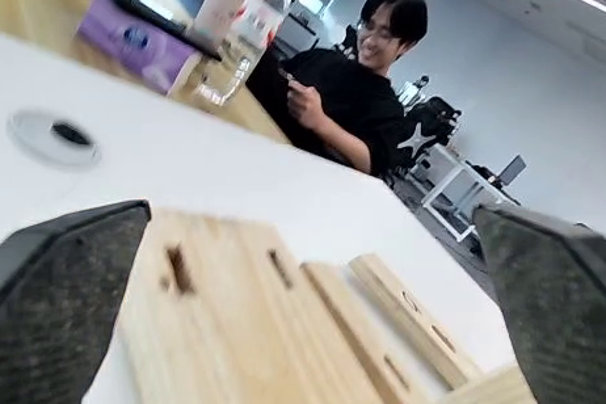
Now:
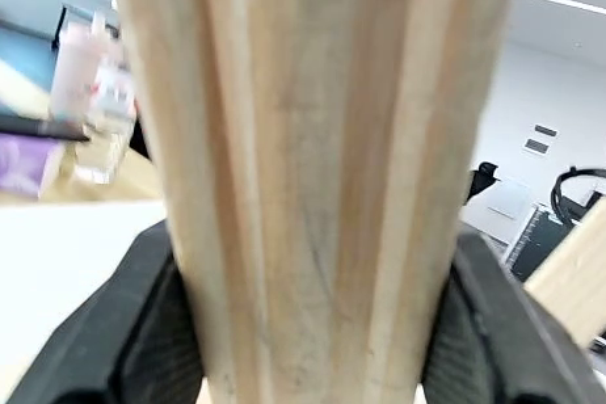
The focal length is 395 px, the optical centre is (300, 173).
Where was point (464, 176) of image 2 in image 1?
moved
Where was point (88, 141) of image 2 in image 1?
[219, 60]
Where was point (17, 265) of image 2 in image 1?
[143, 135]
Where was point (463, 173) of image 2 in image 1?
moved
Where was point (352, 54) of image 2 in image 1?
out of view
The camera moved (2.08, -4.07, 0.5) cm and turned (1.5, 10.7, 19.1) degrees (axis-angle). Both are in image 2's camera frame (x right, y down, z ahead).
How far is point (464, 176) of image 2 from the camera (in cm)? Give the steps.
Match in image 1: it moved, so can't triangulate
Depth by eye ~ 5.9 cm
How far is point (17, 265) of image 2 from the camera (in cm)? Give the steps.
Match in image 1: (143, 135)
Lens distortion: small
Corrected for the turn = (143, 135) rotated by (-1.5, -10.7, -19.1) degrees = (48, 214)
Disparity in y = 214 - 265 = -51 px
Pixels from centre = 214 - 173 = 41 px
Depth = (focal length * move down - pixels from centre * move ahead) / disparity = (395 * (-4.07) - 41 * 0.5) / (-51) = (-1607.65 - 20.5) / (-51) = -1628.15 / (-51) = 31.9 cm
